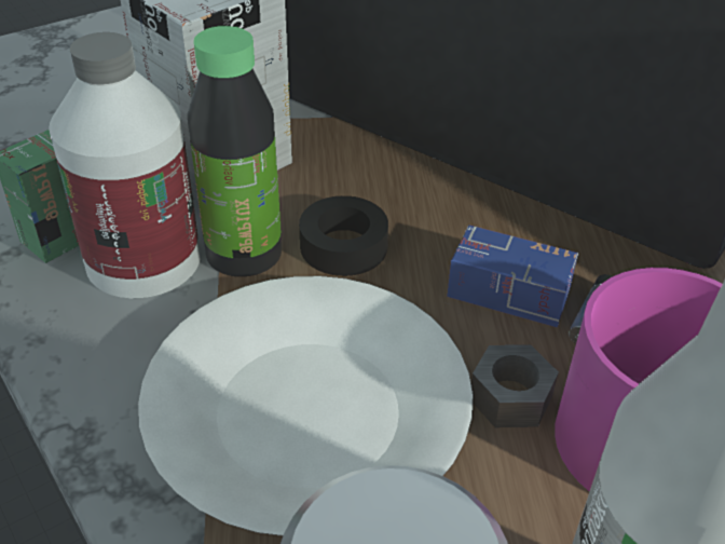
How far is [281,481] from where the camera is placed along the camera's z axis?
16.32 inches

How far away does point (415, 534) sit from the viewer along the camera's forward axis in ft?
0.907

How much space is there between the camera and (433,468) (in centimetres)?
40.2

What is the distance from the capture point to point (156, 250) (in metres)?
0.493

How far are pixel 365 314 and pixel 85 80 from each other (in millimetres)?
188

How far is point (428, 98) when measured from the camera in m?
0.574

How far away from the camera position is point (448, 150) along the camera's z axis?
0.602 m

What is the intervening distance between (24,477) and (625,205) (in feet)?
3.279

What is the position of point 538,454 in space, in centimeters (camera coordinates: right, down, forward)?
(8.8, 9.1, 43.3)

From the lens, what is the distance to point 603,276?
1.676 ft

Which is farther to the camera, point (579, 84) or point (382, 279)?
point (382, 279)

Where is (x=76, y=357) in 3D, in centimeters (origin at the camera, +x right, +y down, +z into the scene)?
(-15.5, 4.6, 47.6)

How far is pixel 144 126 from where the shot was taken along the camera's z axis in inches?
17.70

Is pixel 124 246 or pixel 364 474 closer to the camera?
pixel 364 474

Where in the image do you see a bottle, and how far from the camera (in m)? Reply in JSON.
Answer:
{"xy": [234, 155], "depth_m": 0.467}

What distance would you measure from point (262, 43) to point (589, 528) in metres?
0.358

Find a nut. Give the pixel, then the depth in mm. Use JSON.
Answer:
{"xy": [517, 370], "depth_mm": 462}

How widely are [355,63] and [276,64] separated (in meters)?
0.064

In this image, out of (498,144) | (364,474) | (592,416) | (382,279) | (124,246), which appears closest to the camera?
(364,474)

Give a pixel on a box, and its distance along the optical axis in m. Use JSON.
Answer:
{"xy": [511, 275], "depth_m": 0.486}
